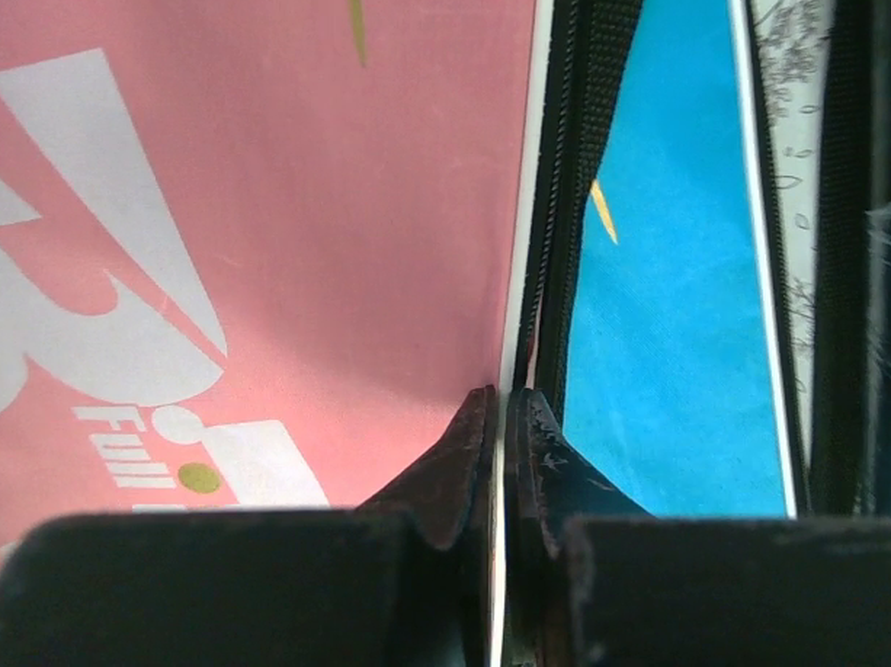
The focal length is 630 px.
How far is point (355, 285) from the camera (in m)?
0.174
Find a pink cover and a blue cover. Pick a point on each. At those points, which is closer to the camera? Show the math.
Pink cover: pixel (210, 151), depth ≈ 16.0 cm
Blue cover: pixel (667, 423), depth ≈ 19.4 cm
Depths: 16.0 < 19.4
Closer: pink cover
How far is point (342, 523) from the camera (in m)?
0.033
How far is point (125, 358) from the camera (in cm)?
18.7
